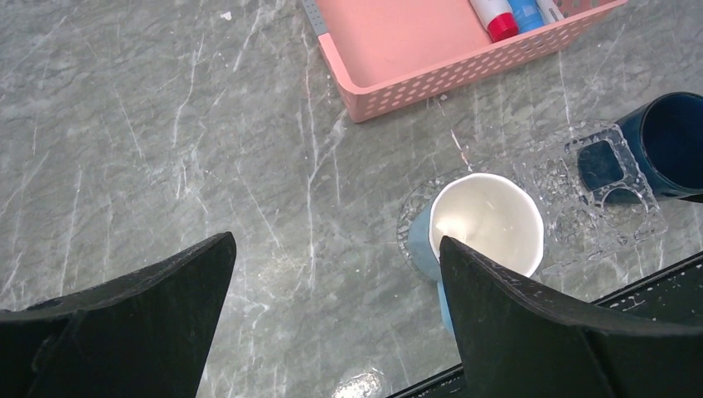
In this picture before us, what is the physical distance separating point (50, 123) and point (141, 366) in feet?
1.32

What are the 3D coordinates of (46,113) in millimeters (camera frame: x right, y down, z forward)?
(-317, -92, 369)

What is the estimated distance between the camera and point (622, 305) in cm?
35.6

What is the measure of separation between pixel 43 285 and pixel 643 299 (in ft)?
1.93

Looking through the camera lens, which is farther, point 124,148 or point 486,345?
point 124,148

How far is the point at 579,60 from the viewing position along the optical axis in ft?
1.34

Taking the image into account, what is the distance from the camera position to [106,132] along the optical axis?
1.205 ft

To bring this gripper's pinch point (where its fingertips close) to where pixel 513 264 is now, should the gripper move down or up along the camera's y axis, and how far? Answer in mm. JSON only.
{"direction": "down", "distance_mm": 29}

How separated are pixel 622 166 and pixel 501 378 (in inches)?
11.47

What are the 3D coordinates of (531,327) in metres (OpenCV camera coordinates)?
(0.038, 0.026, 0.074)

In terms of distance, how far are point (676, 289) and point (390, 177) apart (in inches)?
12.32

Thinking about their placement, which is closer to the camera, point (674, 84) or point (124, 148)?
point (124, 148)

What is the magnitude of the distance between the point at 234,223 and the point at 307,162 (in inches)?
3.76

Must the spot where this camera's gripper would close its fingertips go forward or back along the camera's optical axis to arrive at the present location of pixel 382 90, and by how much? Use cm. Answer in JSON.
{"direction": "forward", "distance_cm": 16.2}

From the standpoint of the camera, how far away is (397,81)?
0.30m

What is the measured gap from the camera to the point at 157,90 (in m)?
0.38

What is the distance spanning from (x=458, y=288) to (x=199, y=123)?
336mm

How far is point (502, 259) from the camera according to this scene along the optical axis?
0.28 meters

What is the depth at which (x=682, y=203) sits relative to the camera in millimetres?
381

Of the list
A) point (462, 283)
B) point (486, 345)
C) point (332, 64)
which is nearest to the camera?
point (486, 345)

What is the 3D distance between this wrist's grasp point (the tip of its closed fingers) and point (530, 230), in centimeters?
17.1

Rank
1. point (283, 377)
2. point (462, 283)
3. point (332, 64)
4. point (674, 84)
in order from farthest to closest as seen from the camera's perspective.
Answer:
point (674, 84)
point (283, 377)
point (332, 64)
point (462, 283)

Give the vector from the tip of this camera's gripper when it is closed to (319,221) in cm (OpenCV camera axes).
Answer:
(-2.5, 0.3, 21.0)

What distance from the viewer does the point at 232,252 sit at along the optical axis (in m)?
0.15

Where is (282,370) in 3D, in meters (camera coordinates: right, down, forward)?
(-0.063, 0.157, 0.331)

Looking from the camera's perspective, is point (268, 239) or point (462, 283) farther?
point (268, 239)

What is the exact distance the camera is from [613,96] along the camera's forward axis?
0.40 m
